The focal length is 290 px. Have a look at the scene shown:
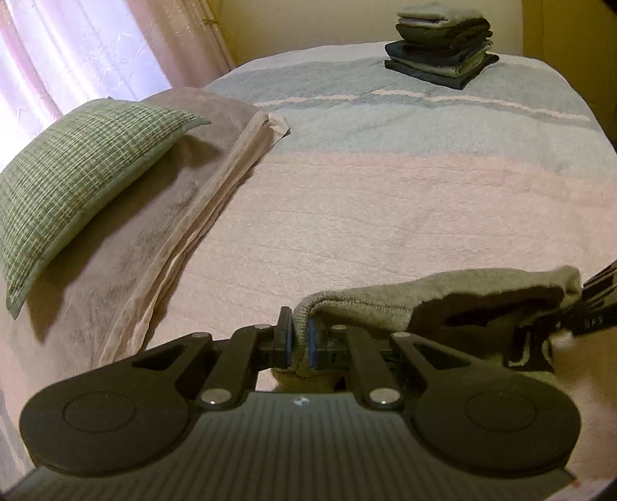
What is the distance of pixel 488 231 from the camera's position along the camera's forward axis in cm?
33.7

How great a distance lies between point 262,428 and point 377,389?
0.03 m

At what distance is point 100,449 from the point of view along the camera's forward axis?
3.7 centimetres

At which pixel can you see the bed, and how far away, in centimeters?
[347,216], 43.2 centimeters

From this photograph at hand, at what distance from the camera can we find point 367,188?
456 mm

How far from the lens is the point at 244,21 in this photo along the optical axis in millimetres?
1423

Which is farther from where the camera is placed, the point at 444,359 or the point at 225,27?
the point at 225,27

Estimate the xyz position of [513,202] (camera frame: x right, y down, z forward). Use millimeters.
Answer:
(313, -83, 351)

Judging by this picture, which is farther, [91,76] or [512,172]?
[91,76]

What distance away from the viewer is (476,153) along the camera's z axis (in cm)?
44.0

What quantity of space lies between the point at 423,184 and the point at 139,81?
66.17 inches

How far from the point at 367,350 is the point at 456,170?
1.472 ft

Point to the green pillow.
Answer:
(85, 185)

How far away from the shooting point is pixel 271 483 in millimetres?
39

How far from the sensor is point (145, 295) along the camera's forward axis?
1.294 feet

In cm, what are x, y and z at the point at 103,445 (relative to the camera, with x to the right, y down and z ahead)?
(-4.2, 3.9, 3.8)

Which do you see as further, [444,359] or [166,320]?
[166,320]

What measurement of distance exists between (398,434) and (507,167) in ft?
1.71

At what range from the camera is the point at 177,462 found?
40 mm
